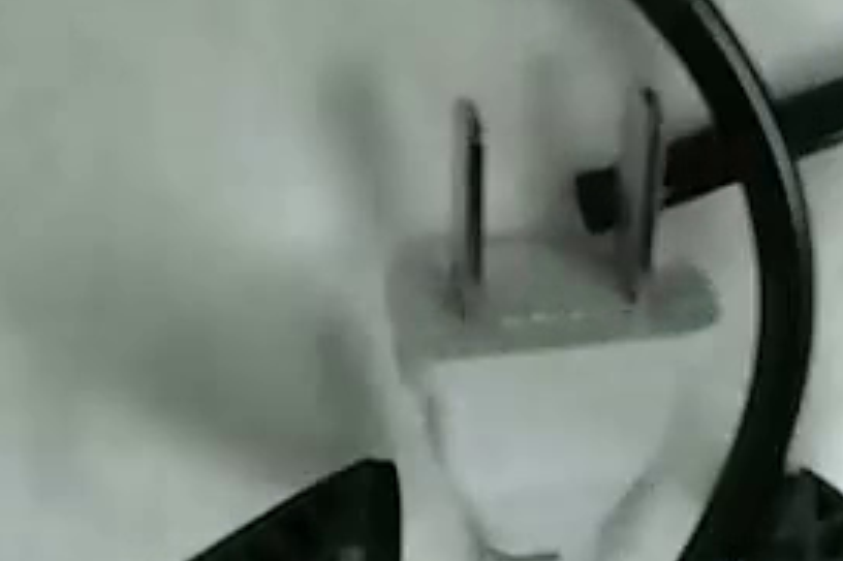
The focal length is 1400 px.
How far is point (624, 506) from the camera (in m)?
0.12
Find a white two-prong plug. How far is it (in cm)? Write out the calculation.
Position in the image: (543, 348)
Edges: (423, 410), (711, 323)
Span in the image = √((711 - 423)² + (410 - 323)²) = 301 px
True span ≈ 2.3 cm
Distance from the camera = focal length · true span / span in the image = 1400 · 2.3 / 301 = 10.7 cm
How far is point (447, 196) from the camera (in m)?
0.11
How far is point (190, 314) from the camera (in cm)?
11.8
